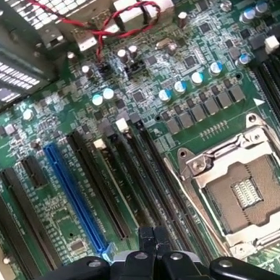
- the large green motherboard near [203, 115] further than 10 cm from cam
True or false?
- True
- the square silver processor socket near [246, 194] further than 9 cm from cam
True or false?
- True
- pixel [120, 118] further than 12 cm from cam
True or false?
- True
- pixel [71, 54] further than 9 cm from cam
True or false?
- True
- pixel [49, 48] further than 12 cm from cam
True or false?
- True
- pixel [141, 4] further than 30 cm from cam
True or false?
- False
